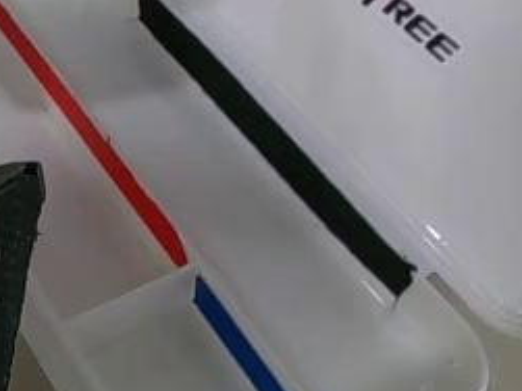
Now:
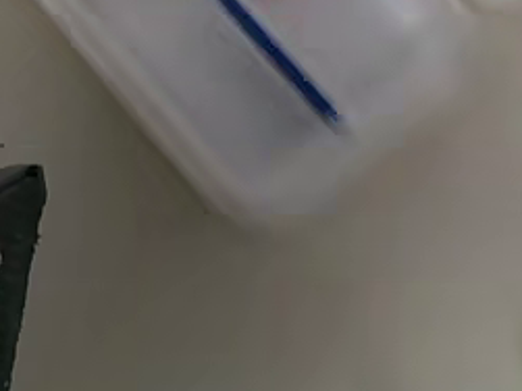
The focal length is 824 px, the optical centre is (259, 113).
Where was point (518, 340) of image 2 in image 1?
out of view
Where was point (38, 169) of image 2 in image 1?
on the gripper
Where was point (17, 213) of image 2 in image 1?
on the gripper
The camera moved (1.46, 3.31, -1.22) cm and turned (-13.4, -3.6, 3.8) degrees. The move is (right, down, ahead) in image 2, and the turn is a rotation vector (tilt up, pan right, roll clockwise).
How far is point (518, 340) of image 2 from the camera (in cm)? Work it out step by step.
Match in image 1: out of view, so can't triangulate
Depth by eye ≈ 19.2 cm
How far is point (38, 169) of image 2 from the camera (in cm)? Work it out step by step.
Match in image 1: it moves with the camera, so can't triangulate
Depth by eye ≈ 10.2 cm
